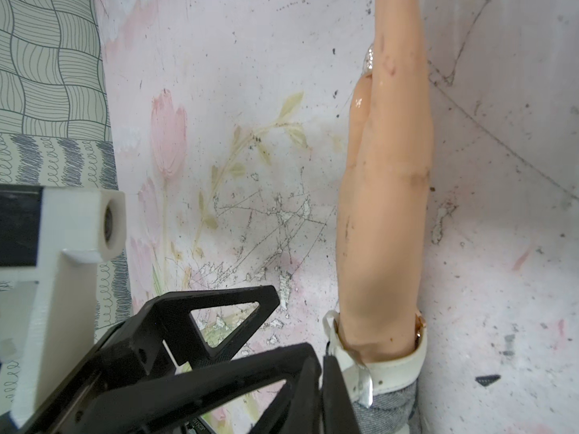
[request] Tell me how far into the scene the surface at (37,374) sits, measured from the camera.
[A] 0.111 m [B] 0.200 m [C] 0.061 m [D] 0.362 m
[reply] A
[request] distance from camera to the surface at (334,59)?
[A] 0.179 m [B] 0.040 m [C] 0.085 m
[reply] A
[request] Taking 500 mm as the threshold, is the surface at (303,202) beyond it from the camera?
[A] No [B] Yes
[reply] A
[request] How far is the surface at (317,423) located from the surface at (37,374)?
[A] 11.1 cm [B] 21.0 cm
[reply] A
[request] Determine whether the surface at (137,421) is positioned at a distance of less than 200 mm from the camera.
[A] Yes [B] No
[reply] A
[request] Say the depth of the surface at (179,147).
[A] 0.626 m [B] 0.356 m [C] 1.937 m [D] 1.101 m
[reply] B
